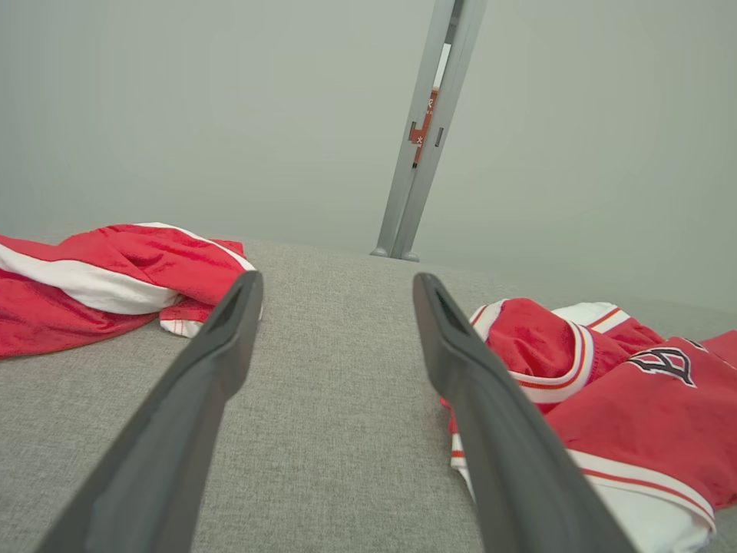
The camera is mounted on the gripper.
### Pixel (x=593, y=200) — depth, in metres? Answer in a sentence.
Pixel (x=593, y=200) is at a depth of 0.808 m.

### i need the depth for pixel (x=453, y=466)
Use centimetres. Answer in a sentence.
Pixel (x=453, y=466) sits 22.4 cm from the camera.

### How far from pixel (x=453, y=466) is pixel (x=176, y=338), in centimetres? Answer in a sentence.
A straight line from pixel (x=176, y=338) to pixel (x=453, y=466) would be 20.5 cm long.

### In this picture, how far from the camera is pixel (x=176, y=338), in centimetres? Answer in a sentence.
From the viewpoint of this photo, pixel (x=176, y=338) is 26.6 cm away.

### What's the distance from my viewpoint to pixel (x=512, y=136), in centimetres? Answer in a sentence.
From where the picture was taken, pixel (x=512, y=136) is about 71.9 cm away.

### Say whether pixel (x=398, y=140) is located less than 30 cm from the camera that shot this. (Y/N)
N.

